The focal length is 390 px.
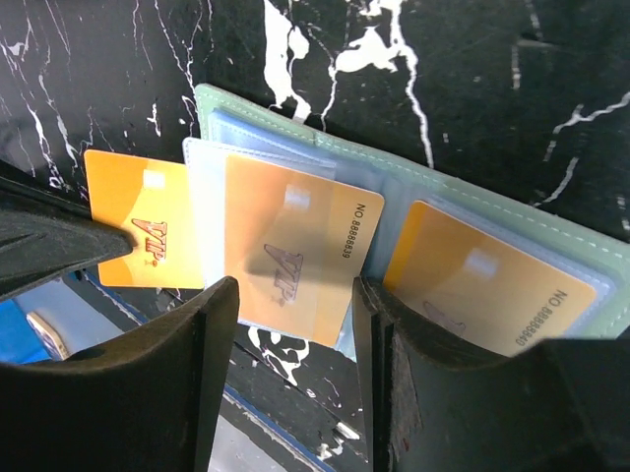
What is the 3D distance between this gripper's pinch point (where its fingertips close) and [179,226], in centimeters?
7.0

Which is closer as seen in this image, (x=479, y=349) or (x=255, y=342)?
(x=479, y=349)

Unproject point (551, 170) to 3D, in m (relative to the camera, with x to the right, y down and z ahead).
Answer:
(0.059, -0.017, 0.097)

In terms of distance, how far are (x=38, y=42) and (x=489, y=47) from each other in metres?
0.227

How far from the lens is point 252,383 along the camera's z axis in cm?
27.2

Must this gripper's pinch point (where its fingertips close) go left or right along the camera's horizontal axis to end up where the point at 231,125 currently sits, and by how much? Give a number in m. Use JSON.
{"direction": "left", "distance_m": 0.023}

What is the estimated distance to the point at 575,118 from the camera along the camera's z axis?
8.9 cm

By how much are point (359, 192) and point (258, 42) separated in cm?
6.0

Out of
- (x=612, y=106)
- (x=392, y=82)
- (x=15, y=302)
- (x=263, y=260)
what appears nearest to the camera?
(x=612, y=106)

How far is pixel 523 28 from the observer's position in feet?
0.281

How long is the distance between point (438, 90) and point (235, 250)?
9.4cm

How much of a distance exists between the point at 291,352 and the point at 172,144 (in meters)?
0.125

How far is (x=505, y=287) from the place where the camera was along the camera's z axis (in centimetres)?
11.2

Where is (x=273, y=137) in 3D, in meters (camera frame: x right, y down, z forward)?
(-0.015, -0.036, 0.134)

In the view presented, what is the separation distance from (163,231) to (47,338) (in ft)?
1.945

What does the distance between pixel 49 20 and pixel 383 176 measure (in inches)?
7.37

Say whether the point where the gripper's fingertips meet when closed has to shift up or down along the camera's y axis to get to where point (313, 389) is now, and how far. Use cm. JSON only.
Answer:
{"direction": "down", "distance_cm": 7.0}

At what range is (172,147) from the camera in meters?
0.182

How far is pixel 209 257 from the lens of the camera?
0.162 metres

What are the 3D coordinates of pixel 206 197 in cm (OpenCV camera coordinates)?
(-4.0, -1.6, 14.3)

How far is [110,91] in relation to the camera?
0.188 meters

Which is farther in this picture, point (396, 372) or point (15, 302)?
point (15, 302)

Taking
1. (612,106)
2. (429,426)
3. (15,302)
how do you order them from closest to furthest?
(429,426), (612,106), (15,302)

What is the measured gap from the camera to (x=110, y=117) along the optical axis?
0.656ft

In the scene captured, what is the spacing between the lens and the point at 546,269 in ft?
0.338

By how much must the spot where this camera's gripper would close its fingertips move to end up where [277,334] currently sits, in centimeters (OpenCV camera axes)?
(-1.3, 3.6, 6.4)

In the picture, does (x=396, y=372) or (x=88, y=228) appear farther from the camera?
(x=88, y=228)
